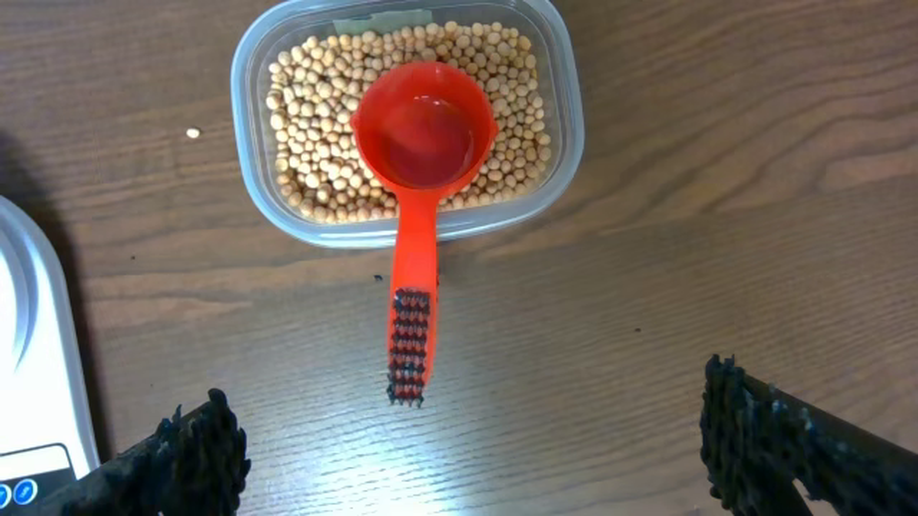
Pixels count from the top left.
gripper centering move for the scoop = 0.02 metres to the left, then 0.04 metres up.
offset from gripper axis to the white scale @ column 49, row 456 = 0.23 metres to the left, then 0.14 metres down.
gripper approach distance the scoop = 0.16 metres.
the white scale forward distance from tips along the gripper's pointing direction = 0.11 metres.
